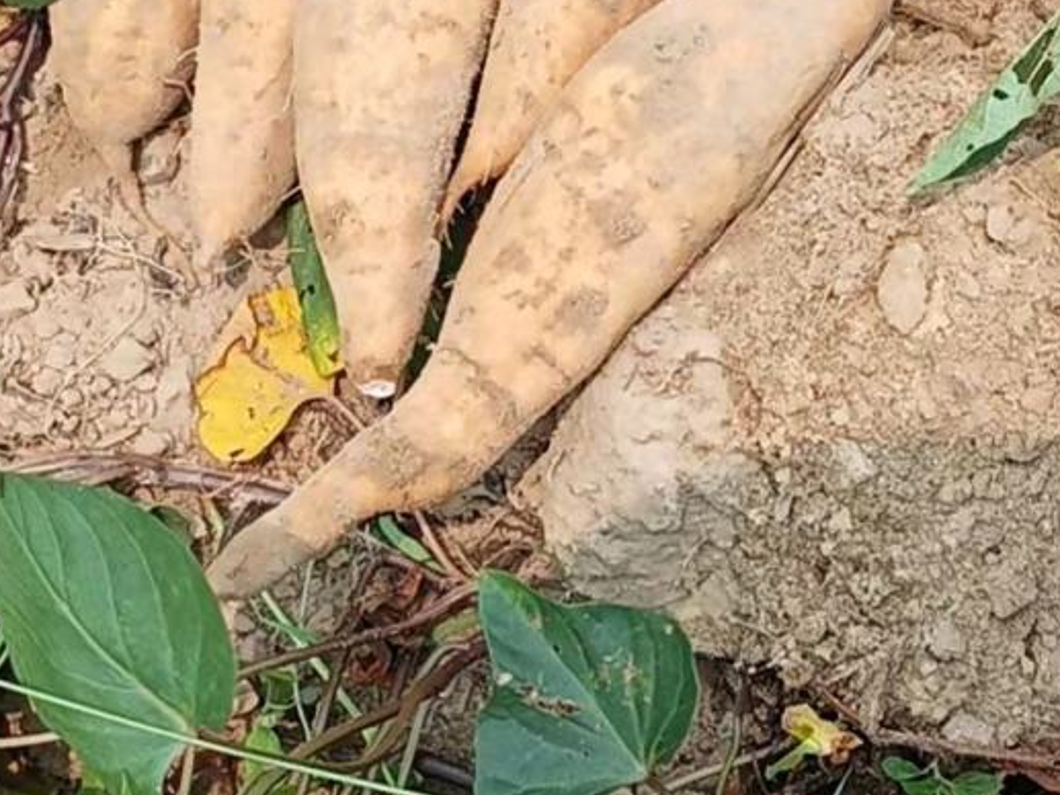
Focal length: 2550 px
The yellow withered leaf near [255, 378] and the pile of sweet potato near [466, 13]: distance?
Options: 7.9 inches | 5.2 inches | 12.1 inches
5.2 inches
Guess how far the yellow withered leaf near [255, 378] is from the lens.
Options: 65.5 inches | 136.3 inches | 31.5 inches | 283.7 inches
31.5 inches
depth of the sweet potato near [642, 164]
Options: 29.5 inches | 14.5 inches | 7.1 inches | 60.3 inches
29.5 inches
